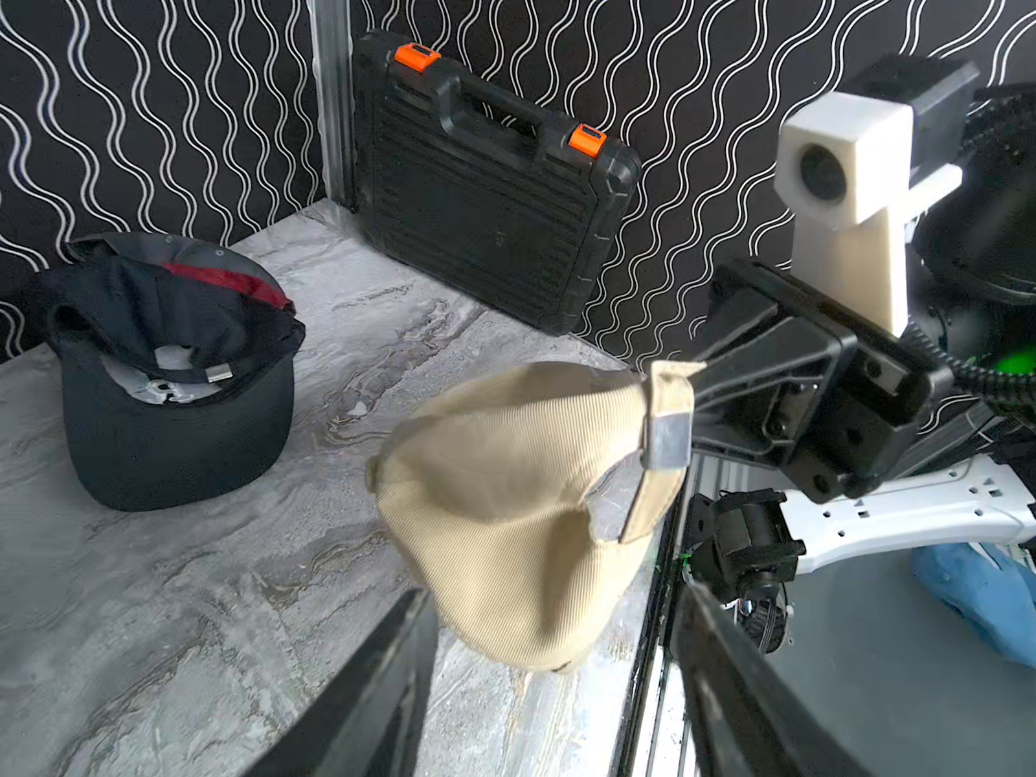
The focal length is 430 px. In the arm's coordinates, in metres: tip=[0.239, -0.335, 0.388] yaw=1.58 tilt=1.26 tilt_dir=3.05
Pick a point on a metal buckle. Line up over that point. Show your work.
Metal buckle: pixel (666, 441)
Where the gripper would land: (427, 764)
Gap right in the picture ≈ 0.045 m
Gap up in the picture ≈ 0.062 m
Picture right, in the arm's axes = (cos(yaw), sin(yaw)) = (cos(1.58), sin(1.58)) = (-0.009, 1.000)
Picture up, in the arm's axes = (-sin(yaw), cos(yaw)) = (-1.000, -0.009)
Move = gap right × picture right + gap up × picture up = 0.045 × (-0.009, 1.000) + 0.062 × (-1.000, -0.009) = (-0.062, 0.044) m
Goal = tip + move = (0.239, -0.335) + (-0.062, 0.044) = (0.177, -0.291) m
Length of the move = √((-0.062)² + 0.044²) = 0.076 m
Lined up before the move (within 0.02 m)? 0.076 ≥ 0.02, so no
